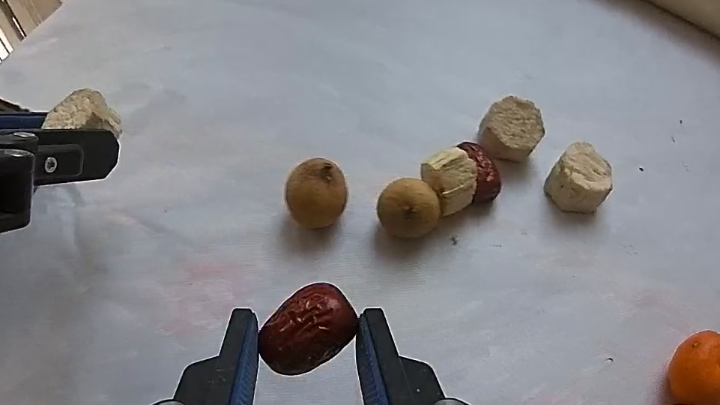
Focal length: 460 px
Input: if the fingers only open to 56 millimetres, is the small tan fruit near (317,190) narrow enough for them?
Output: Yep.
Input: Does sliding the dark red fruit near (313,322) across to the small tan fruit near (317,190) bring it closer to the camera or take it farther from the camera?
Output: Farther.
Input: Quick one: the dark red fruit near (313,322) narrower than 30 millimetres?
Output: Yep.
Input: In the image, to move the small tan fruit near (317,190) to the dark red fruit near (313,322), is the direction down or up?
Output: Down.
